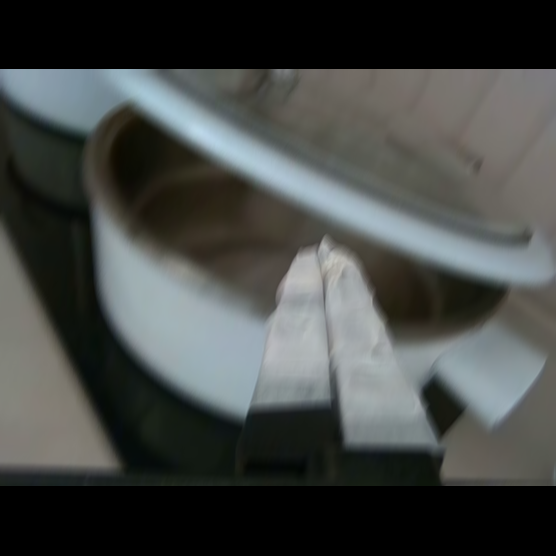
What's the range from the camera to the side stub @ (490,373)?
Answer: About 213 mm.
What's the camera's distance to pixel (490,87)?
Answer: About 406 mm.
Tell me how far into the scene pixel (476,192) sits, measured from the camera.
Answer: About 318 mm.
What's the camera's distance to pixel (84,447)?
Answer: About 219 mm.
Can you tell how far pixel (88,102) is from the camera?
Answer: About 426 mm.
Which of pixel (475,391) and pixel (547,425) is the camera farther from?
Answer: Pixel (547,425).
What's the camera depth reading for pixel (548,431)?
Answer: About 308 mm.
